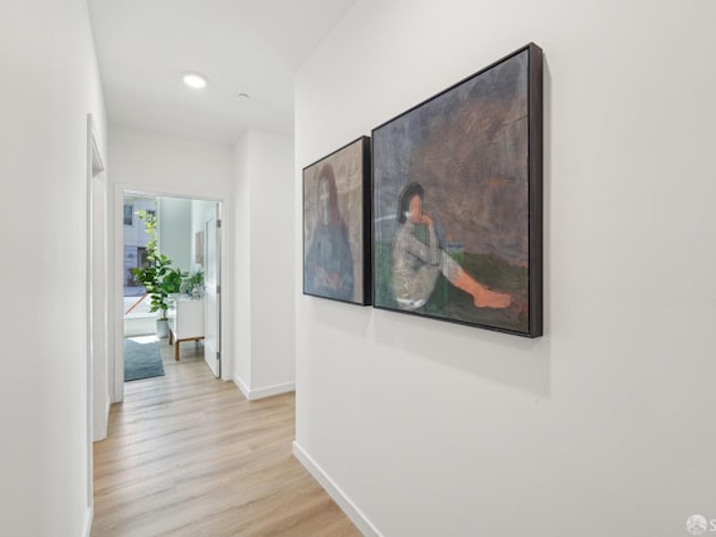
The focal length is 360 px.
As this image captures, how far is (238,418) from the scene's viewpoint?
305cm

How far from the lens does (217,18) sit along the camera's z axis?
192cm

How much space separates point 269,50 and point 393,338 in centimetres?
189

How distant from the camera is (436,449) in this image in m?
1.31

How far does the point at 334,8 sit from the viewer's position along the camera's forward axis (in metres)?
1.83

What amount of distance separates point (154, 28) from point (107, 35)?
307 mm

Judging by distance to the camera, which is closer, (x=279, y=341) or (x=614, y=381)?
(x=614, y=381)

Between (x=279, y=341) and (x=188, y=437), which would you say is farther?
(x=279, y=341)

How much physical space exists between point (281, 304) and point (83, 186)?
2120 mm

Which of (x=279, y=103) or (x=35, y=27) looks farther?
(x=279, y=103)

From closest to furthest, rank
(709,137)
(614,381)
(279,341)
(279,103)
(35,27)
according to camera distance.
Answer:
1. (709,137)
2. (614,381)
3. (35,27)
4. (279,103)
5. (279,341)

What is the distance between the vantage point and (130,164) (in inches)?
136

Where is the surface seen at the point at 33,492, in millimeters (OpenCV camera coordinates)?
(-804, 556, 911)

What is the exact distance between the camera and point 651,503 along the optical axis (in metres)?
0.76

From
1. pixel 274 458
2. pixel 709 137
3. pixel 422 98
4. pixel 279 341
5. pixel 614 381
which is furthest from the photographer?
pixel 279 341

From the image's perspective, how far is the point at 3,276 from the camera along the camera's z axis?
2.48ft

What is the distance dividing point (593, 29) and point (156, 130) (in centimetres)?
371

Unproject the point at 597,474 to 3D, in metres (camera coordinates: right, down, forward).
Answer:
(0.58, 0.50, 0.85)

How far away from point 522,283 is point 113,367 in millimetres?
3785

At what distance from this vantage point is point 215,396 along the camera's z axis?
3.53m

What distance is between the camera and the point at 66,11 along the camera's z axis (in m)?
1.31

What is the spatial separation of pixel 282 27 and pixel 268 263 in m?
2.09

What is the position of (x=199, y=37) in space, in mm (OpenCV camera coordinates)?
(-909, -1330, 2085)
